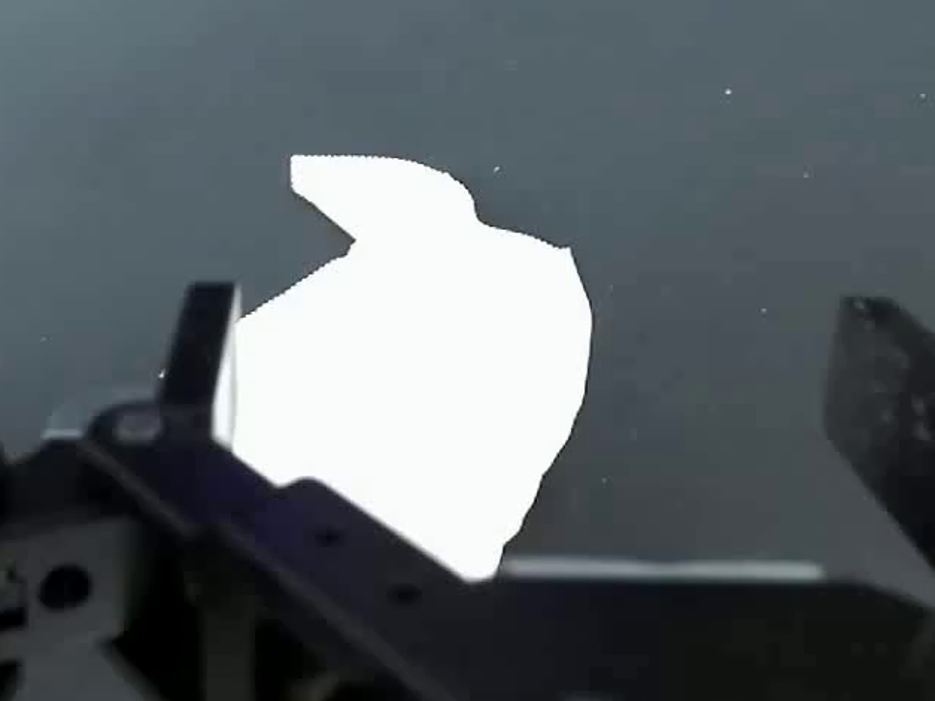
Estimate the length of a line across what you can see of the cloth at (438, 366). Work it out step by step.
Real size: about 16.7 cm
Opposite edges: (285, 291), (571, 431)
Size in pixels = sqrt((571 - 285)^2 + (431 - 291)^2) = 318 px
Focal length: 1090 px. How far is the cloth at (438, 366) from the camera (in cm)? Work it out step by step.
Depth = focal length * real size / size in pixels = 1090 * 16.7 / 318 = 57.2 cm
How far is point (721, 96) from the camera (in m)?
0.545
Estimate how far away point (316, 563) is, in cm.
8.8
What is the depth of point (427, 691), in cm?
7.3
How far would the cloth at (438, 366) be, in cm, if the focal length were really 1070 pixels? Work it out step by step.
Depth = focal length * real size / size in pixels = 1070 * 16.7 / 318 = 56.2 cm
